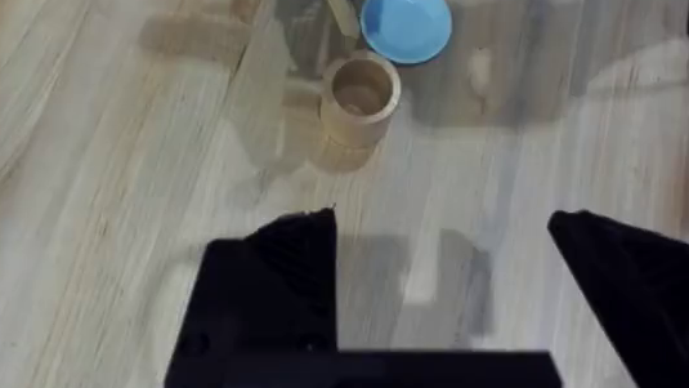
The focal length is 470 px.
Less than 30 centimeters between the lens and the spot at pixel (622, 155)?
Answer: no
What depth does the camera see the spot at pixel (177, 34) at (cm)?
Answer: 39.6 centimeters or so.
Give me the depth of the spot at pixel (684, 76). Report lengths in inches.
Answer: Approximately 16.8 inches.
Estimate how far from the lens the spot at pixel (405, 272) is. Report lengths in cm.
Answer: Roughly 37.1 centimeters.
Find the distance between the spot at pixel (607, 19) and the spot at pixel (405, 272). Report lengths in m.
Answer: roughly 0.300 meters
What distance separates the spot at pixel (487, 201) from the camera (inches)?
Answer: 15.3 inches from the camera.
